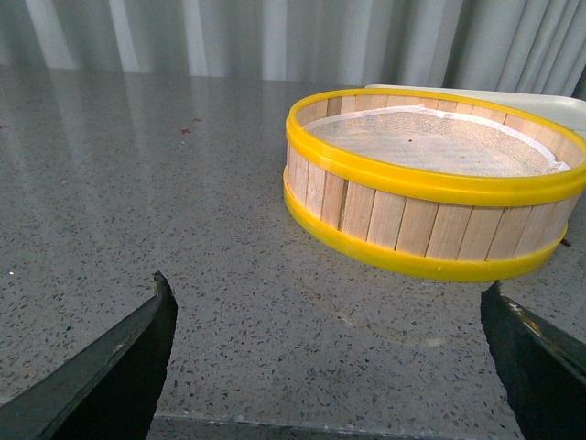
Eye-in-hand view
Operator: What's the distance to the spot at pixel (x=584, y=142) from the camera position? Give it in m.
Robot: 0.262 m.
Operator: what's the real distance the spot at pixel (x=59, y=192) to the spot at pixel (x=584, y=142)
Give it in m.
Robot: 0.407 m.
Operator: Report the depth value at the spot at pixel (x=366, y=61). Give it in m.
Robot: 0.710 m.
Operator: The spot at pixel (x=72, y=90) further away than the spot at pixel (x=165, y=273)? Answer yes or no.
Robot: Yes.
